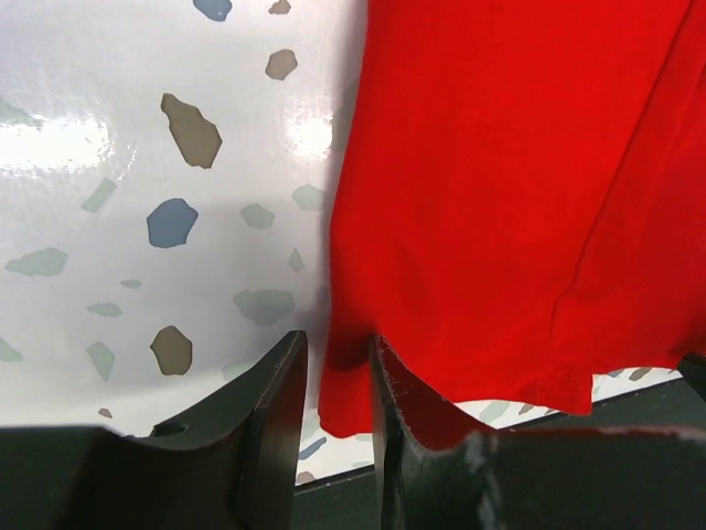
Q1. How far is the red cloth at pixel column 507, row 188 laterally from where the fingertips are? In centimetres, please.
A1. From here, 6.0 cm to the right.

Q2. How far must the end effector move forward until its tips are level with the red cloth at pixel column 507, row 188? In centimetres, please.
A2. I'd say 3.9 cm.

